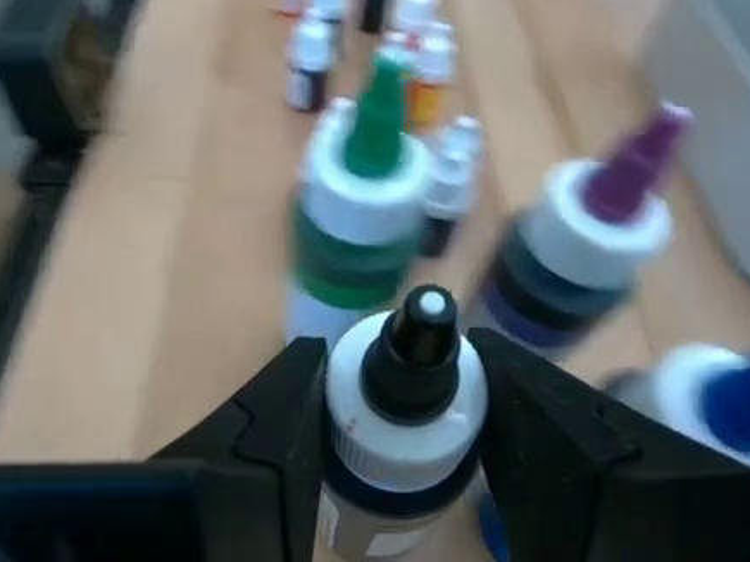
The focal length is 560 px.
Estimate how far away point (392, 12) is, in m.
0.334
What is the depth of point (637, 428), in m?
0.066
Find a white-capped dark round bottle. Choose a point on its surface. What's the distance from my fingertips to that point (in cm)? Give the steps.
Where the fingertips would meet: pixel (398, 349), depth ≈ 10.9 cm
White-capped dark round bottle: pixel (404, 411), depth ≈ 8.6 cm
Ahead = object depth - fingertip depth = 8.6 - 10.9 = -2.3 cm
Right of the fingertips ≈ -0.1 cm
Down from the fingertips ≈ 0.6 cm
Total distance = √(ahead² + right² + down²) = √((-2.3)² + (-0.1)² + 0.6²) = 2.4 cm
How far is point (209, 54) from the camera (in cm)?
29.2
